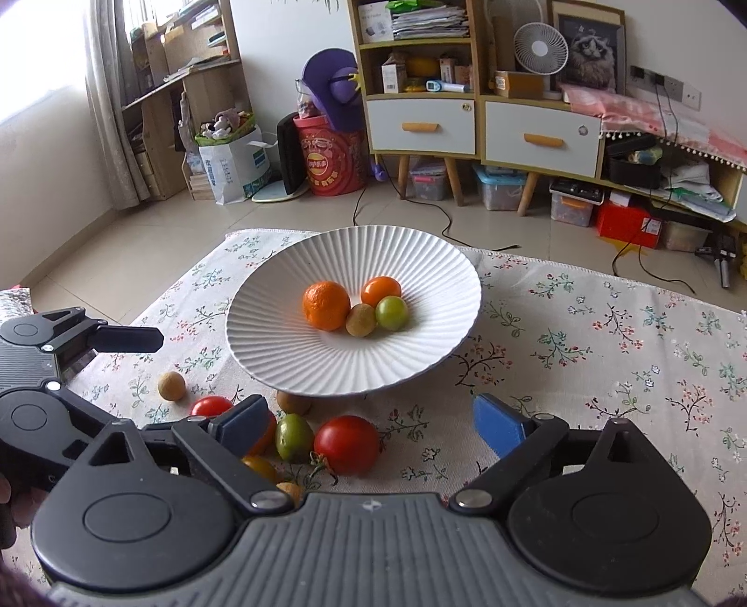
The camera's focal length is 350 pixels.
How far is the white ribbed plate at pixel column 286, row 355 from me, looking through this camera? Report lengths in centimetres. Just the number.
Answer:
25.6
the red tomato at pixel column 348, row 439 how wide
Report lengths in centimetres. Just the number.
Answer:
3.8
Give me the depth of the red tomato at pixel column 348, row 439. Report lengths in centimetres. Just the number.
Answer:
19.2
